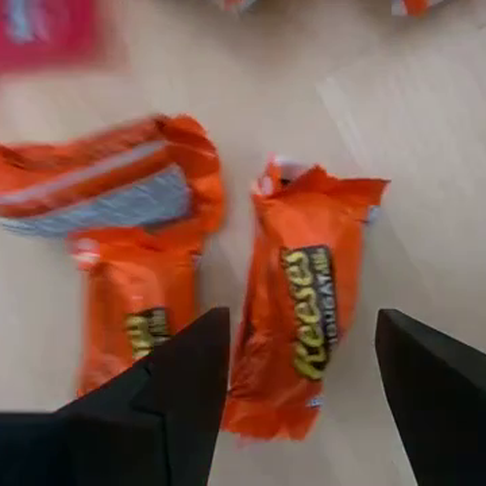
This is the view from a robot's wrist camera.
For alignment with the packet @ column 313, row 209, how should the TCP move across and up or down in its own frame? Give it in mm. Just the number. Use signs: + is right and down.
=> 2, -25
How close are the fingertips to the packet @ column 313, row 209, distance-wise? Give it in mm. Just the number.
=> 27
